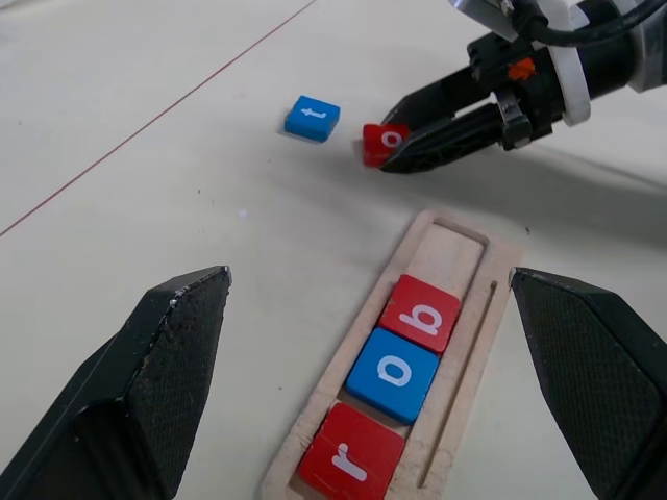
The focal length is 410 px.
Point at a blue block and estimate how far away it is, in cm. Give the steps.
Pixel: (392, 374)
Edge pixels: (358, 358), (426, 392)
Apparent span = sqrt((426 - 358)^2 + (392 - 358)^2) = 76 px
Real span ≈ 3.1 cm
Depth = focal length * real span / apparent span = 410 * 3.1 / 76 = 16.7 cm
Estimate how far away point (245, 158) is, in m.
0.257
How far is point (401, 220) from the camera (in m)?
0.235
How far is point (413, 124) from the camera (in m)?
0.261
